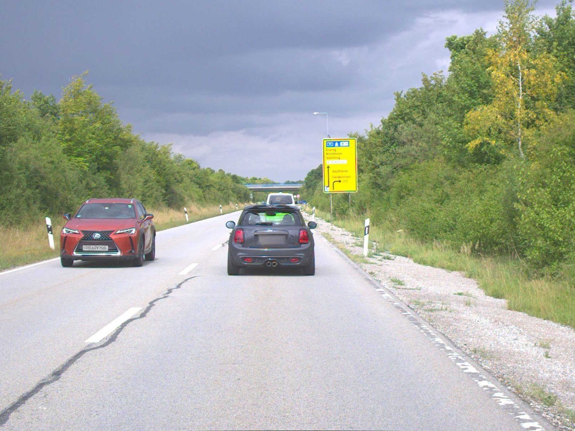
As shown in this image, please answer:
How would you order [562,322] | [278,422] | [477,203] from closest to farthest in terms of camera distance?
1. [278,422]
2. [562,322]
3. [477,203]

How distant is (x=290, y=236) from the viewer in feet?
76.6

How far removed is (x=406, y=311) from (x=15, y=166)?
3387cm

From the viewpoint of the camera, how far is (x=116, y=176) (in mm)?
68558

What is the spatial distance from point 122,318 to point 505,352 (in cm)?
493

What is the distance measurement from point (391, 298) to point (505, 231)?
13.0 meters

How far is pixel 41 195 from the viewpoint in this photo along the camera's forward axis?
167 feet

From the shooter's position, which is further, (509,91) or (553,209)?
(509,91)

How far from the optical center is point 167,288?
20.0 meters

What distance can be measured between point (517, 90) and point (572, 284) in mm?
16181

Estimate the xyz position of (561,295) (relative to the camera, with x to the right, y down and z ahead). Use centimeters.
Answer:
(433, 126, 1945)

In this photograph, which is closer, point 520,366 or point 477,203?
point 520,366

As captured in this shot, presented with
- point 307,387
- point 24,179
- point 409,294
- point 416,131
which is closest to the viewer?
point 307,387

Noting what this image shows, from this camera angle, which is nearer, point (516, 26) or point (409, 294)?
point (409, 294)

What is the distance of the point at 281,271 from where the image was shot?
2450 cm

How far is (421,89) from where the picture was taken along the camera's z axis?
237 feet

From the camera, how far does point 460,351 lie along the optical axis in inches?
472

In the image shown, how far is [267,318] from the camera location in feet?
50.1

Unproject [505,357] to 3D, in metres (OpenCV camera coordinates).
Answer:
(2.13, 1.38, 12.06)

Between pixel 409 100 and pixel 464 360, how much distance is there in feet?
201

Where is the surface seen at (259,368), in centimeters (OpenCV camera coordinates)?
(-25, 135, 1092)

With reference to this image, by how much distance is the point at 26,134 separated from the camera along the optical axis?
4719 centimetres

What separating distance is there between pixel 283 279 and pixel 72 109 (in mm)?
50510
